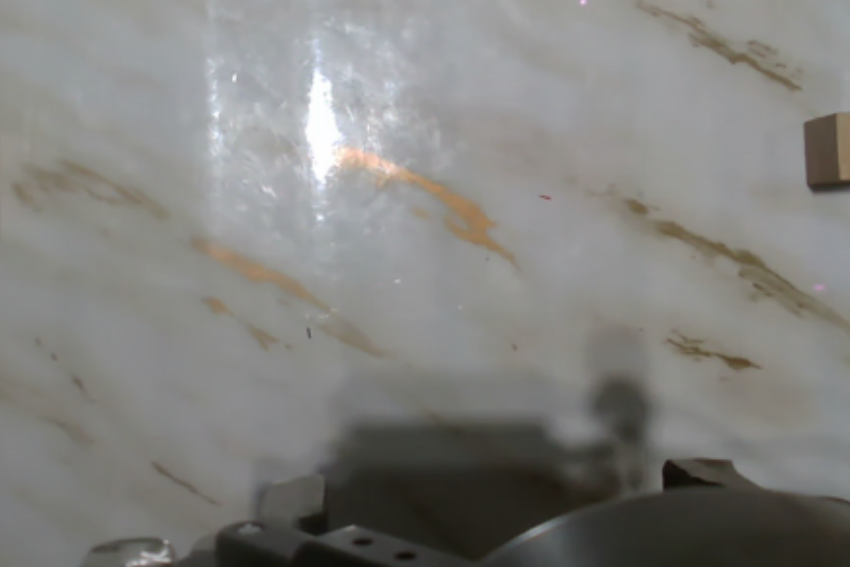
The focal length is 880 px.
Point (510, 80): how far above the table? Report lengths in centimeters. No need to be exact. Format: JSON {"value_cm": 0}
